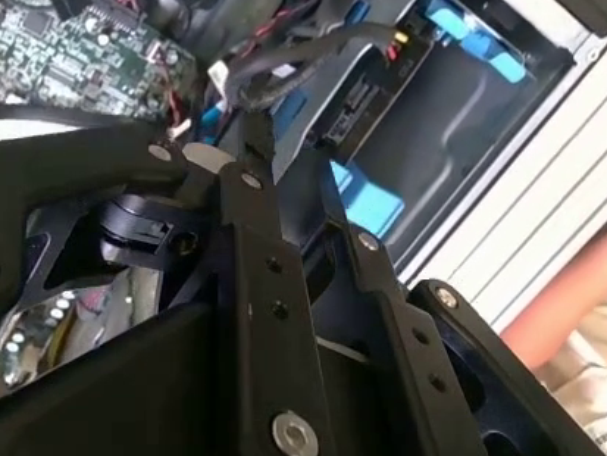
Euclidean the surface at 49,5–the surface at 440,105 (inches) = 8.3
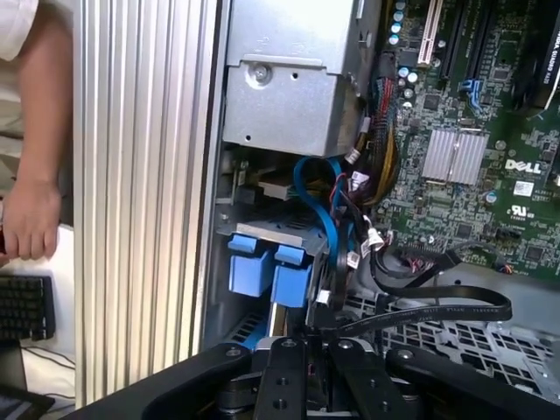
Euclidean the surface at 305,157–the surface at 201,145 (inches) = 6.7
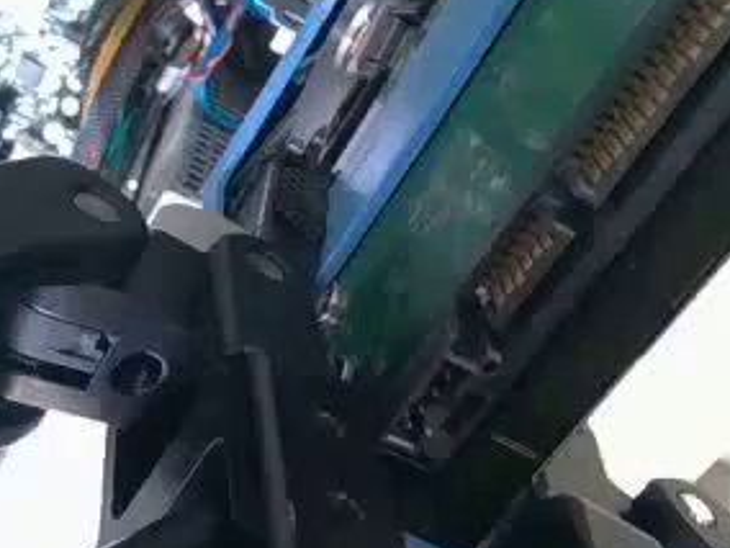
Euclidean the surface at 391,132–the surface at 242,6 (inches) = 8.3
